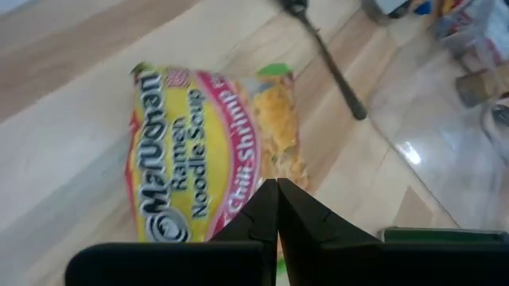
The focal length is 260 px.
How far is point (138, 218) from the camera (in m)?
0.122
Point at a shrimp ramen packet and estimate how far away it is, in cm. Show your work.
Location: (215, 143)
Endpoints: (129, 152), (299, 153)
Size in pixels = √((299 - 129)² + (153 - 152)²) = 170 px
True size ≈ 9.7 cm
Depth = focal length × true size / size in pixels = 260 × 9.7 / 170 = 14.8 cm
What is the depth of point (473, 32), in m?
0.353
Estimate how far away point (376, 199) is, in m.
0.247
